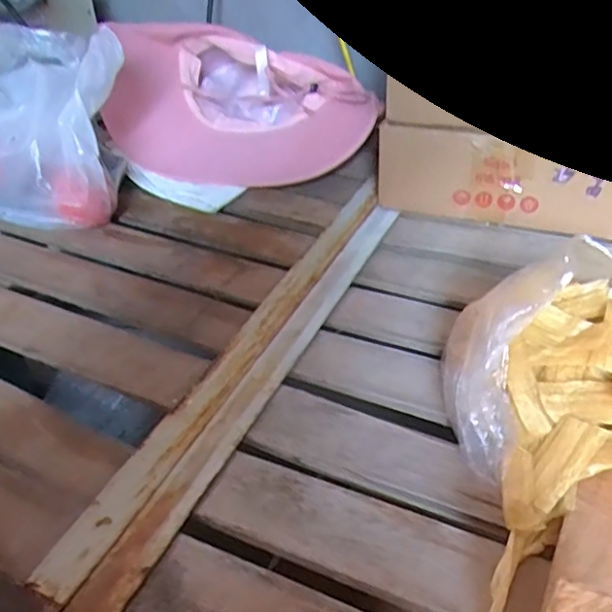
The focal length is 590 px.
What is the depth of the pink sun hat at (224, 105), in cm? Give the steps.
Edge pixels: (106, 99), (377, 121)
Real span ≈ 40.0 cm
Apparent span = √((377 − 106)² + (121 − 99)²) = 272 px
Distance from the camera = focal length × real span / apparent span = 590 × 40.0 / 272 = 86.8 cm
